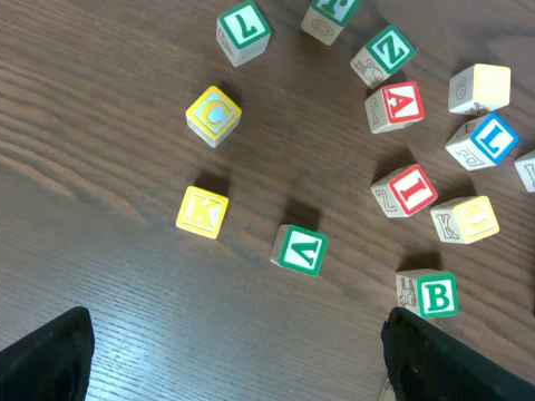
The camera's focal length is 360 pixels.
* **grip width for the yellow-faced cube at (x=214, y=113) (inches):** 1.3
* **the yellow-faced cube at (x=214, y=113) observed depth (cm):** 25.7
